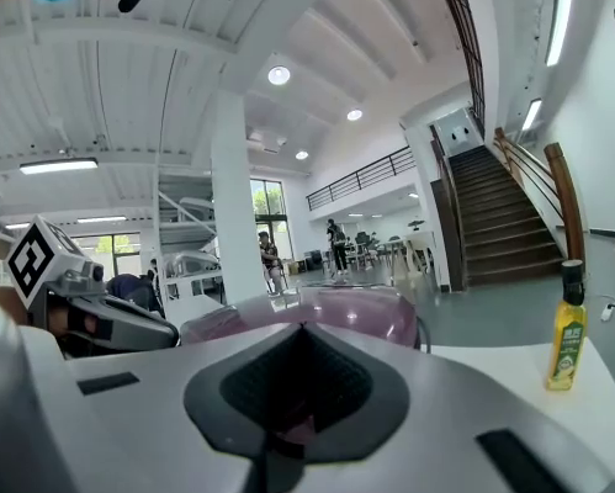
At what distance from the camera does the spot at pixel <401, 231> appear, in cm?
709.3

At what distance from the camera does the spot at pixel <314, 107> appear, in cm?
596.5

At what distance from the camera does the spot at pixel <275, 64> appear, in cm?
384.1

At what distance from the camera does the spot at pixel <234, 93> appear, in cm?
138.2

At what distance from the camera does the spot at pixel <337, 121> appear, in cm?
698.3

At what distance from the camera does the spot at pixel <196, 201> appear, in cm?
140.7

